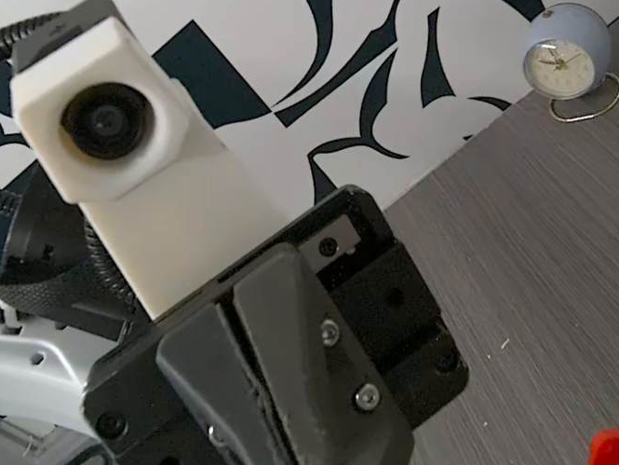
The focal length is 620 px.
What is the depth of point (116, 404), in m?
0.169
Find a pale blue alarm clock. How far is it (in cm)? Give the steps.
Position in the image: (568, 54)
Opposite edges: (523, 71), (611, 54)
Size in the image = sqrt((611 - 523)^2 + (71 - 54)^2) = 90 px
Actual size: about 8.5 cm
Distance from the camera = focal length * actual size / size in the image = 620 * 8.5 / 90 = 58.6 cm
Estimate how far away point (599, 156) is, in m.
0.610
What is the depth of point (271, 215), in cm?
18.8
